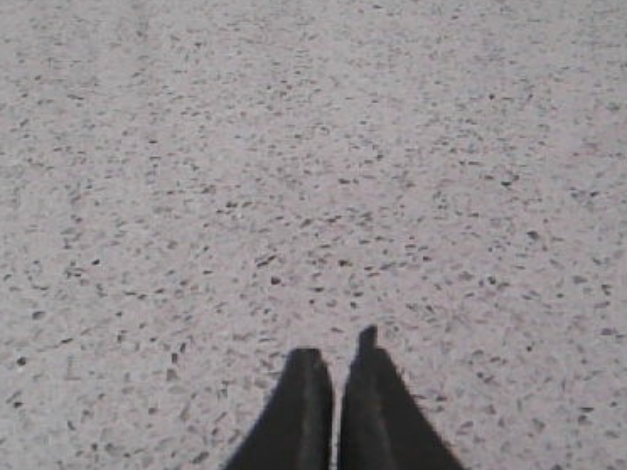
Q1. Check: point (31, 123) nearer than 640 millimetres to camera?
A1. yes

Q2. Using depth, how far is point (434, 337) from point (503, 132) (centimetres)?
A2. roughly 8.8 centimetres

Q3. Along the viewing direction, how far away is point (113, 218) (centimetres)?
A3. roughly 22.4 centimetres

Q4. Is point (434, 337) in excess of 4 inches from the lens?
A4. yes

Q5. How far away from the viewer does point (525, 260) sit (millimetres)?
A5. roughly 203 millimetres

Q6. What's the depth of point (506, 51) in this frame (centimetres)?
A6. roughly 29.0 centimetres

